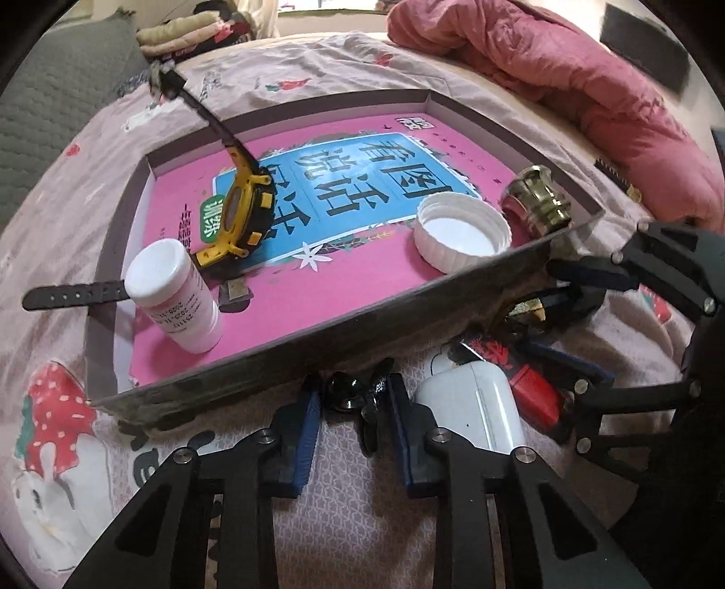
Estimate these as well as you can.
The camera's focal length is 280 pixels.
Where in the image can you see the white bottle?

177,295

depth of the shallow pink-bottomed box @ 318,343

The shallow pink-bottomed box @ 318,343 sits 9.2 cm from the camera.

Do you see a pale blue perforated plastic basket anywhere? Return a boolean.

false

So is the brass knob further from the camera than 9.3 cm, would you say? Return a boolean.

true

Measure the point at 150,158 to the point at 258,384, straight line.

Straight-line distance, the point at 150,158 to the point at 258,384: 23.4 cm.

